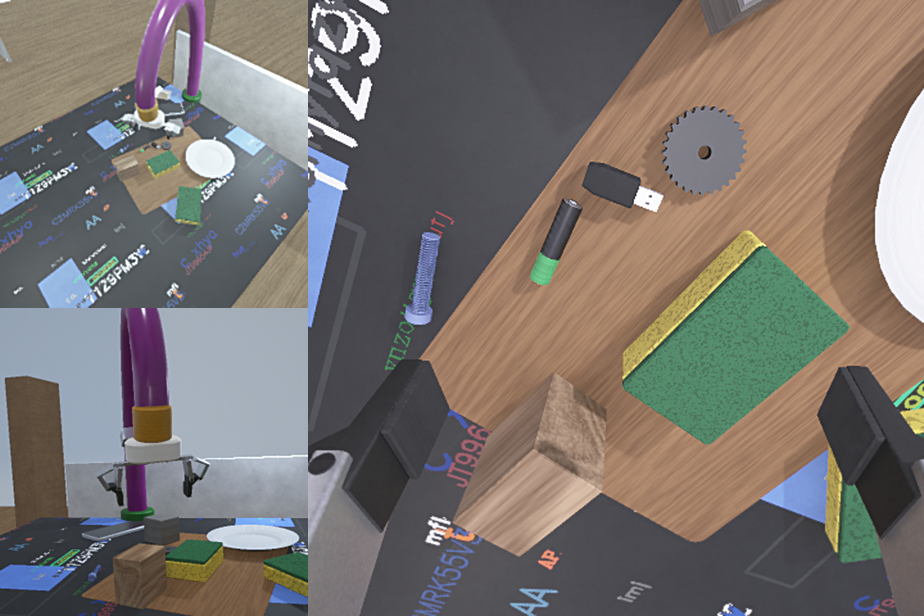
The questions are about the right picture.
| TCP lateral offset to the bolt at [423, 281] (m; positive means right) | -0.107 |
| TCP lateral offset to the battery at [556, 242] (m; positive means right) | -0.039 |
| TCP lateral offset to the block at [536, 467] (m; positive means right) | -0.046 |
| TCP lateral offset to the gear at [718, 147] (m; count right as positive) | 0.037 |
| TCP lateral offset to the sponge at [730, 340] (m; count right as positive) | 0.045 |
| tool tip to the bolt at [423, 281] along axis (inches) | 3.7 |
